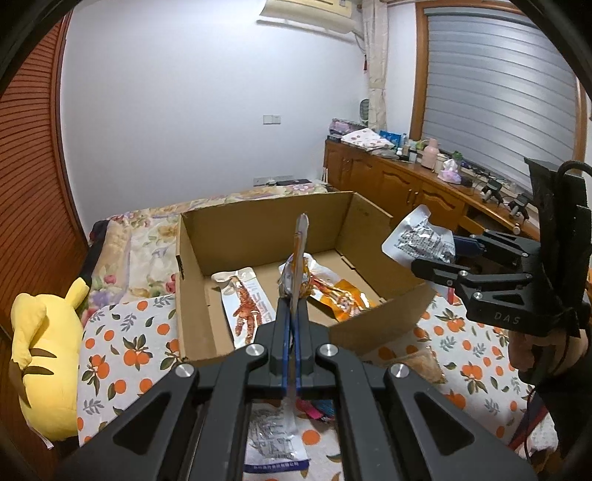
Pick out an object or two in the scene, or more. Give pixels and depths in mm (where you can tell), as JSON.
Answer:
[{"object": "wooden cabinet", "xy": [407, 185], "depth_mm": 1414}, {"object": "orange-and-silver snack pouch", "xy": [300, 252]}, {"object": "orange-print cloth", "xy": [122, 344], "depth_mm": 235}, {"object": "open cardboard box", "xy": [259, 222], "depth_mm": 361}, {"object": "white chicken-feet packet", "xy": [244, 307], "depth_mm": 302}, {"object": "yellow plush toy", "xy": [41, 355]}]

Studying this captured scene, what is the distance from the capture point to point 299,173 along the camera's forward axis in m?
2.28

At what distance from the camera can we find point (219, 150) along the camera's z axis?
5.899 ft

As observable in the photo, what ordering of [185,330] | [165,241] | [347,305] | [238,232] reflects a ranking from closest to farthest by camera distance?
1. [185,330]
2. [347,305]
3. [238,232]
4. [165,241]

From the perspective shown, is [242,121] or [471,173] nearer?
[471,173]

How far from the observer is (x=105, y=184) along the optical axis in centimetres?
141.9

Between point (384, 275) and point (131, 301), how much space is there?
716 mm

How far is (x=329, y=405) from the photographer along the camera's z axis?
19.3 cm

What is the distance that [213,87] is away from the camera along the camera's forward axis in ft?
4.76

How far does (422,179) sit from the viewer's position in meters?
1.28

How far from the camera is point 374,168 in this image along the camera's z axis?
65.62 inches

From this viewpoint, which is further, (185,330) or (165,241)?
(165,241)

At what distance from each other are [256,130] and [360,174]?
1.01 meters

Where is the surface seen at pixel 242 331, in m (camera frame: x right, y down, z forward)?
(-0.065, 0.110, 0.270)

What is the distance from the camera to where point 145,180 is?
1.61m

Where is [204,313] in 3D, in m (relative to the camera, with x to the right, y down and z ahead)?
(-0.117, 0.088, 0.271)

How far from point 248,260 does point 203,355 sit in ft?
0.72

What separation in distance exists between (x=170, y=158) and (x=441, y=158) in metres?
2.13
